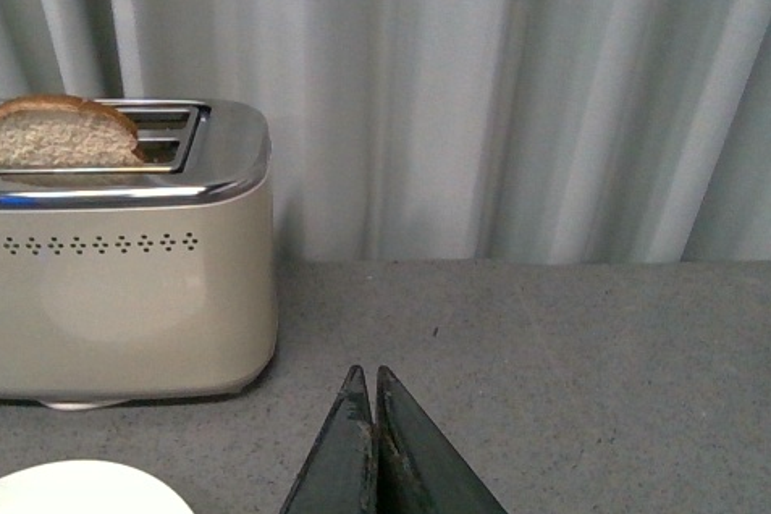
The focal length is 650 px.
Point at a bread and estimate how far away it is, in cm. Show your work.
Position in the image: (49, 130)
Edges: (63, 96), (63, 167)
Span in pixels = 167 − 96 = 71 px
True span ≈ 4.5 cm
Distance = focal length × true span / span in pixels = 650 × 4.5 / 71 = 41.2 cm
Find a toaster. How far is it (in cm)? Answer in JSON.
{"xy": [78, 286], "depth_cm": 40.6}
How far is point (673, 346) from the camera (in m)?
0.531
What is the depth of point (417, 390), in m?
0.489
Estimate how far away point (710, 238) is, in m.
0.670
